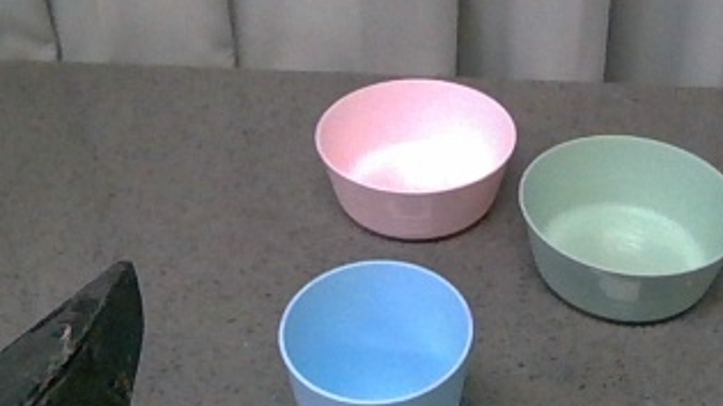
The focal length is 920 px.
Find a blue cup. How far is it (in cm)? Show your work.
Location: (379, 333)
Edge pixels: (288, 365), (458, 401)
Size in pixels = √((458 − 288)² + (401 − 365)²) = 174 px
True size ≈ 7.1 cm
Distance = focal length × true size ÷ size in pixels = 920 × 7.1 ÷ 174 = 37.5 cm
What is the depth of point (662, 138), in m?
0.631
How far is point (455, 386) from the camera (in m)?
0.355
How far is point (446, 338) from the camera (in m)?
0.393
